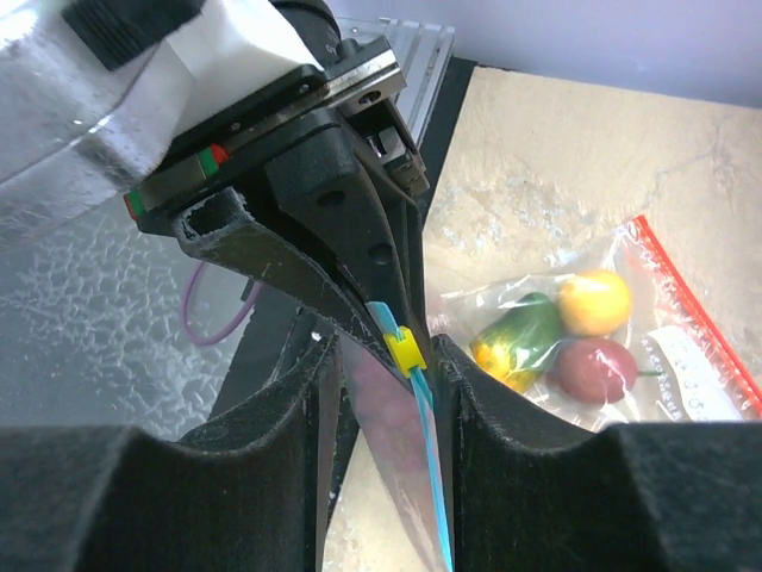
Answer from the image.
Input: For a two-finger grasp, how wide is the maroon ball at (593, 368)?
a) 3 cm
b) 6 cm
Output: b) 6 cm
Input: gripper aperture needed for the yellow lemon at (593, 300)?
a) 4 cm
b) 6 cm
Output: b) 6 cm
